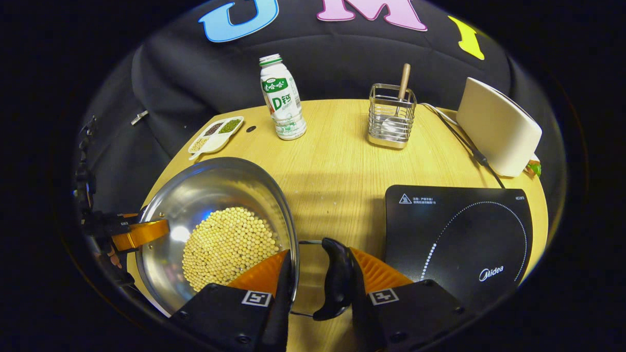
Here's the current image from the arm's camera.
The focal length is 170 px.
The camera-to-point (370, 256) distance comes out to 110 millimetres.
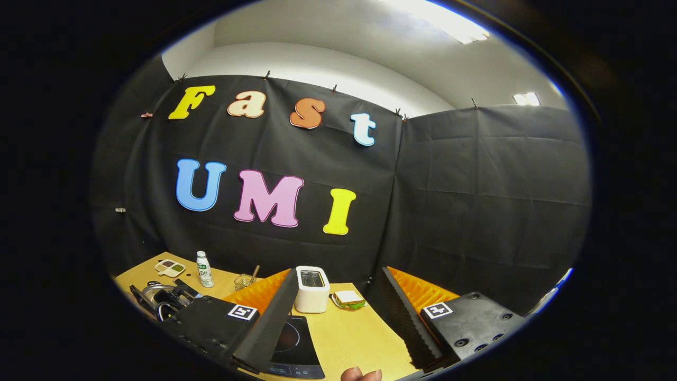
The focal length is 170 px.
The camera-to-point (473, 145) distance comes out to 800 millimetres.
